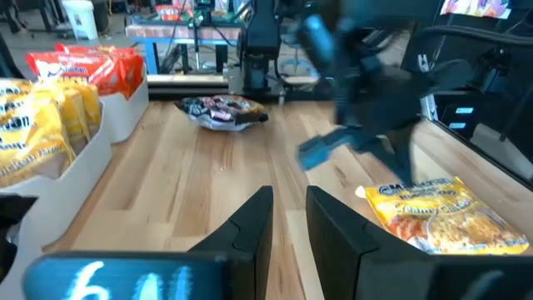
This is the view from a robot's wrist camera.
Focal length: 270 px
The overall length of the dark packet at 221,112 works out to 14.1 centimeters.
